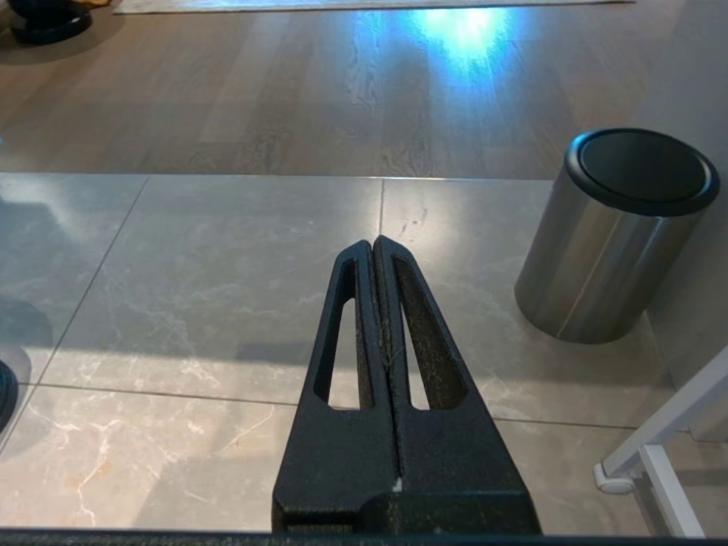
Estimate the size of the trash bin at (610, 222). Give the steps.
Actual span ≈ 35.4 cm
Endpoints: (543, 331), (665, 135)
Span in the image = √((665 - 543)² + (331 - 135)²) = 231 px
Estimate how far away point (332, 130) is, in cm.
127.1
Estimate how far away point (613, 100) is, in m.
1.29
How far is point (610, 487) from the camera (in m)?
0.67
